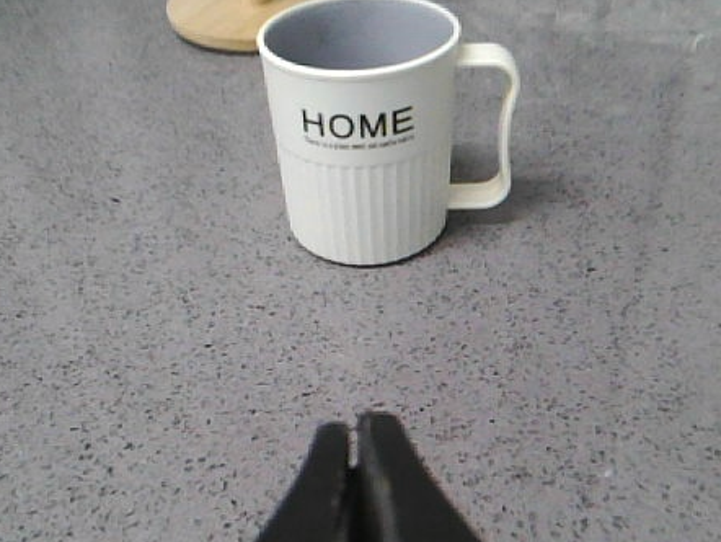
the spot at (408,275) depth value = 36 centimetres.
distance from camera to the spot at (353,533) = 9 centimetres.
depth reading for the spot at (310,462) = 10 centimetres.
